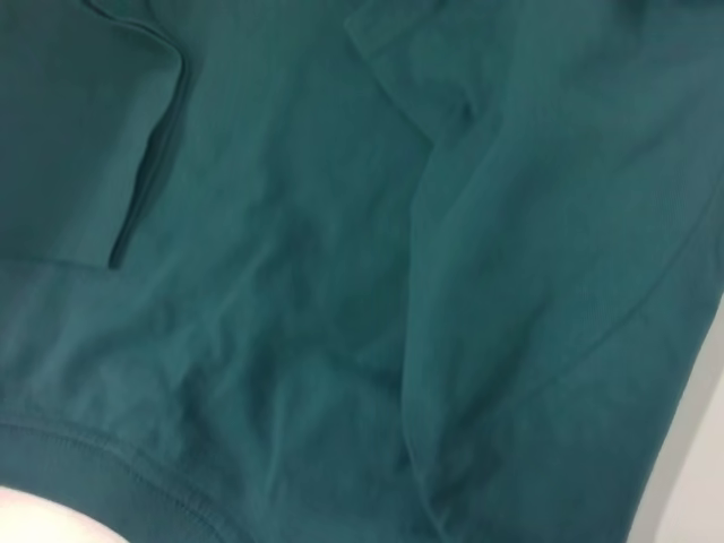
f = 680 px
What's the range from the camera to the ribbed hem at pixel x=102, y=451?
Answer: 25.8 cm
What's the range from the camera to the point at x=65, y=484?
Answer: 25.6 cm
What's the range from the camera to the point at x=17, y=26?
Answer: 34.4 cm
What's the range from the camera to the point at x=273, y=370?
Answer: 25.4 cm
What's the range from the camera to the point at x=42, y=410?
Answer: 27.0 cm
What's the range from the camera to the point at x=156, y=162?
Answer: 30.2 cm
